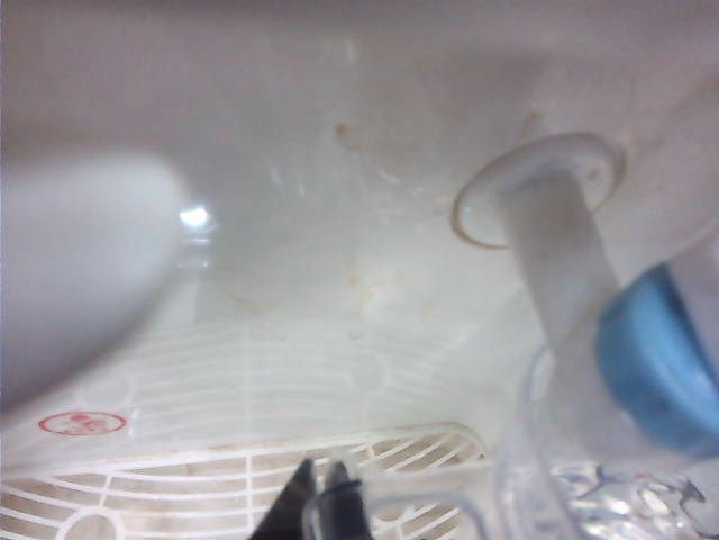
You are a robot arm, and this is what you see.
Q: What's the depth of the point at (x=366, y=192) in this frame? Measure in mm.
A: about 89 millimeters
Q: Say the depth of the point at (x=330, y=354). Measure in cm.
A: about 15.3 centimeters
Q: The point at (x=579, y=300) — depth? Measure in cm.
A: about 8.5 centimeters
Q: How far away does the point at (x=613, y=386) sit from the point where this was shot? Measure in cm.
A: about 6.5 centimeters
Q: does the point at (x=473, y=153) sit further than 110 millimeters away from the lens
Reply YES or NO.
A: NO
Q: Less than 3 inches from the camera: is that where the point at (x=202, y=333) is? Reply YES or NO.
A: NO
